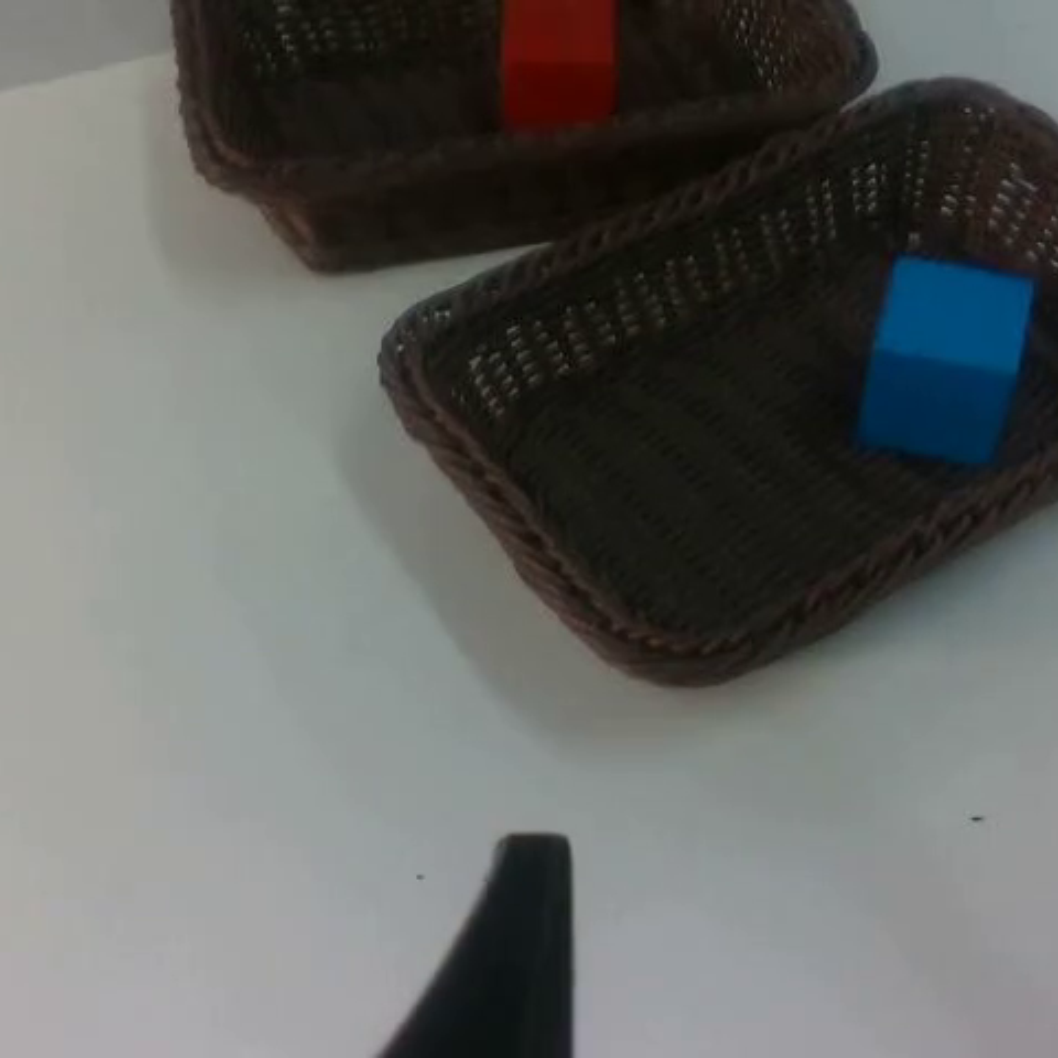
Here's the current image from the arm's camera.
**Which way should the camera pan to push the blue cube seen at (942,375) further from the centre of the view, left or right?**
left

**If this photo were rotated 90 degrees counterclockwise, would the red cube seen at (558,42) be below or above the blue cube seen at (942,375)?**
below

